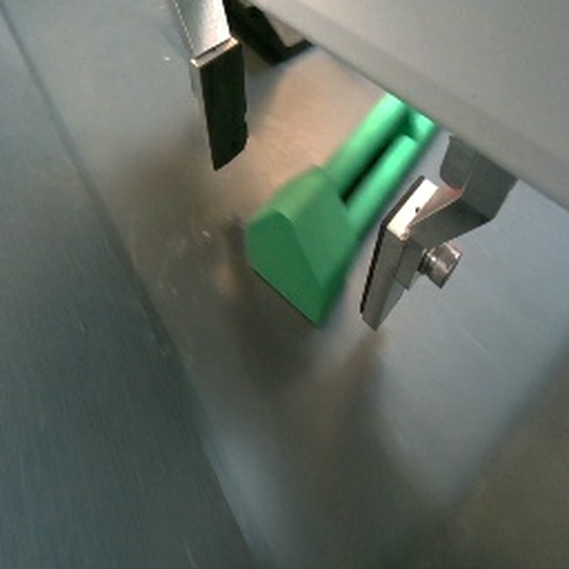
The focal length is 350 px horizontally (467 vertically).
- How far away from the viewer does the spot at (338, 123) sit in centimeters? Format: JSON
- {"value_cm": 20.9}
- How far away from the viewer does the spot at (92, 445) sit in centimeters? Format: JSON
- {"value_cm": 9.3}
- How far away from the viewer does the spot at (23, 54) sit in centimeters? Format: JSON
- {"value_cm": 25.2}
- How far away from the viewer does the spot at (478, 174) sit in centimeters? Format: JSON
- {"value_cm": 7.6}
